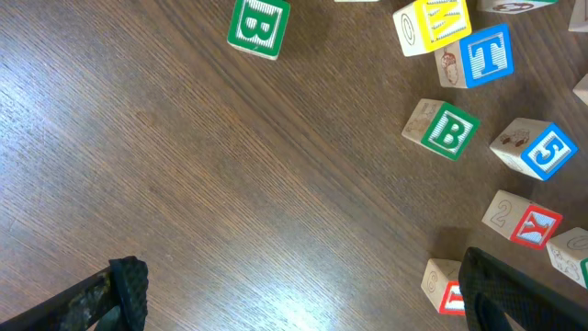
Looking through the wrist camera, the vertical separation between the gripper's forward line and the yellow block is eight centimetres up.
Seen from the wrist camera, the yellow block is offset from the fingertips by nine centimetres to the right.
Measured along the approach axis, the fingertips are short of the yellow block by twelve centimetres.
